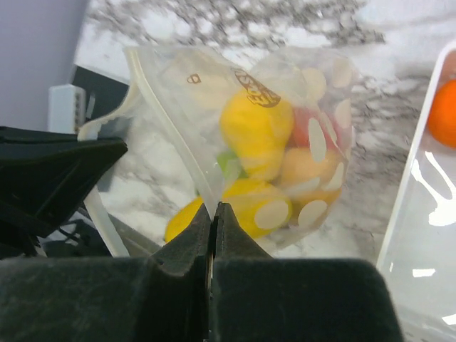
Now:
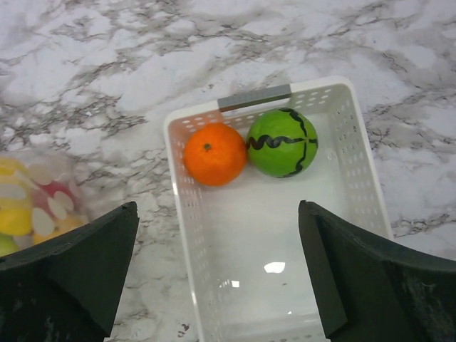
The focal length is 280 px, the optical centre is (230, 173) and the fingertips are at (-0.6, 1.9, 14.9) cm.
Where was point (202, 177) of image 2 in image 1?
[449, 135]
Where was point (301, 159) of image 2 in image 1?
out of view
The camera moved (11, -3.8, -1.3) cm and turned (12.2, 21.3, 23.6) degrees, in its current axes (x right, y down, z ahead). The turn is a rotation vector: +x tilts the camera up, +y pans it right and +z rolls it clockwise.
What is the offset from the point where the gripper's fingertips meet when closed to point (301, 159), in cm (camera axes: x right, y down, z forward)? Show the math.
Match in image 1: out of view, so can't triangulate
Depth ≈ 29.7 cm
Right of the camera = (x − centre x) × depth ÷ focal length = (301 − 230) × 29.7 ÷ 280 = 7.5 cm
Down from the camera = (y − centre y) × depth ÷ focal length = (159 − 173) × 29.7 ÷ 280 = -1.5 cm
From the fingertips = (right, down, depth) − fingertips = (7.5, -1.5, 29.7) − (-0.6, 1.9, 14.9) = (8.1, -3.4, 14.8) cm
Is that point where the fingertips would close? no
